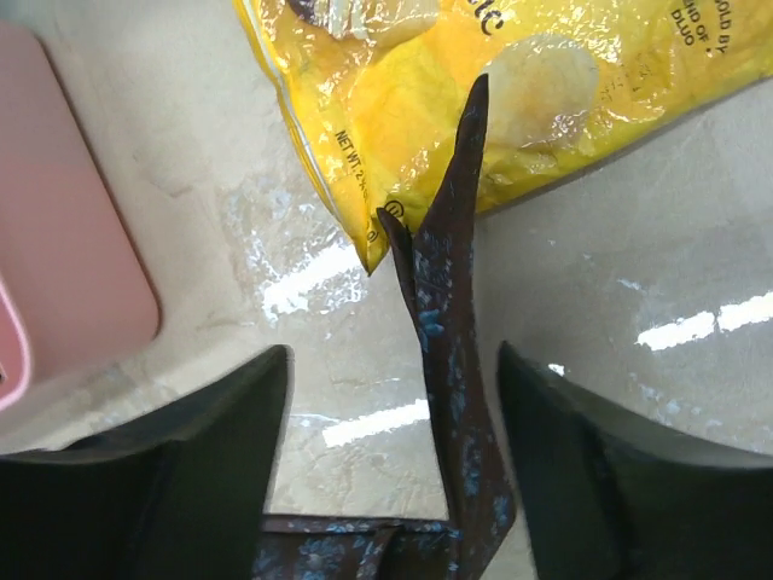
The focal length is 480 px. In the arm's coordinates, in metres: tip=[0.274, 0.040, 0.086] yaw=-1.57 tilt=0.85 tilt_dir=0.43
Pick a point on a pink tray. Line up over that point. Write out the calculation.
Pink tray: at (79, 307)
Where the gripper would land: (463, 318)
Offset right in the image ≈ -0.185 m
Offset up in the image ≈ 0.001 m
Image right, in the arm's axes = (cos(yaw), sin(yaw)) = (cos(-1.57), sin(-1.57)) = (0.001, -1.000)
Image up, in the arm's axes = (-sin(yaw), cos(yaw)) = (1.000, 0.001)
Move = offset right × image right + offset up × image up = -0.185 × (0.001, -1.000) + 0.001 × (1.000, 0.001) = (0.001, 0.185) m
New position = tip + move = (0.274, 0.040) + (0.001, 0.185) = (0.275, 0.225) m
Distance to move = √(0.001² + 0.185²) = 0.185 m
Lined up before moving (within 0.02 m)? 0.185 ≥ 0.02, so no
